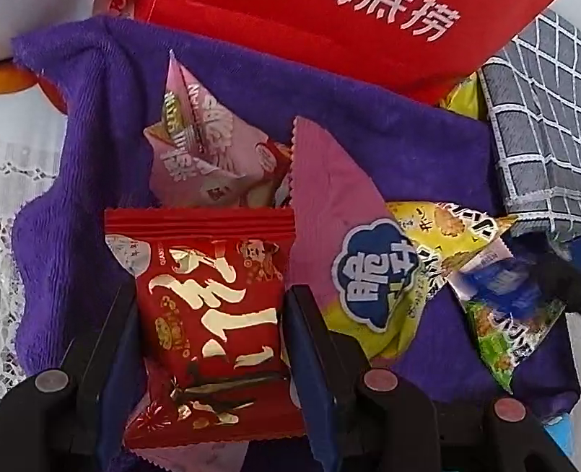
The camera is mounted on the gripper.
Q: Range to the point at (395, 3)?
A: Approx. 207 mm.
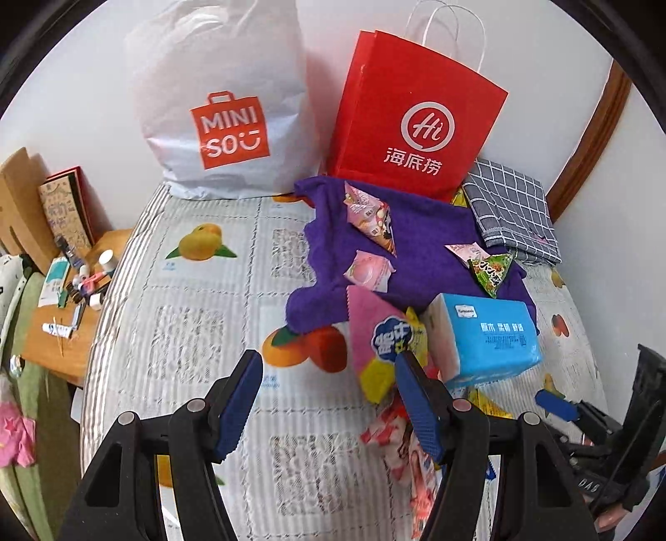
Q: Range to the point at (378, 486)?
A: Approx. 172 mm.
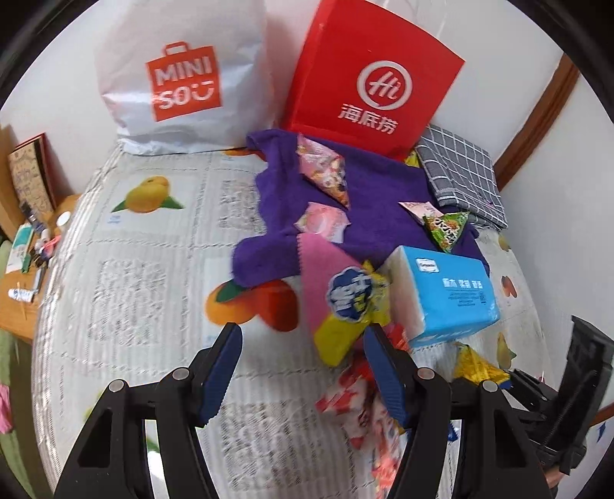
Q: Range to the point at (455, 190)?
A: Approx. 345 mm.
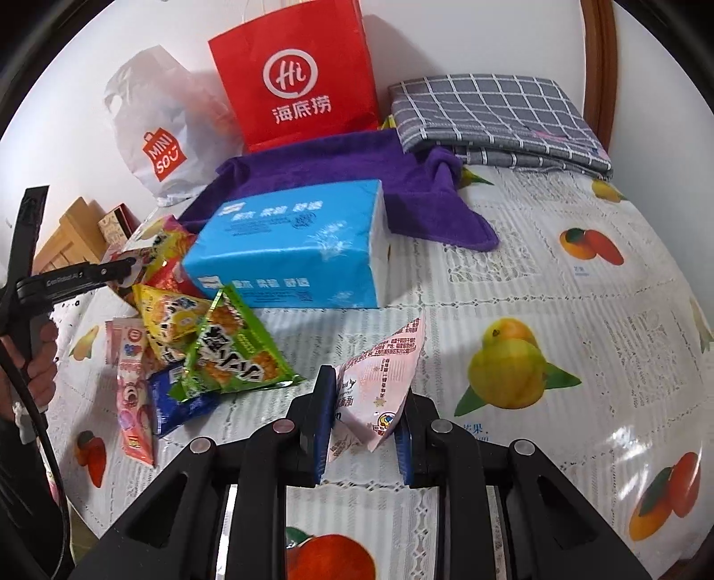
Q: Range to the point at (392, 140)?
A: Approx. 344 mm.
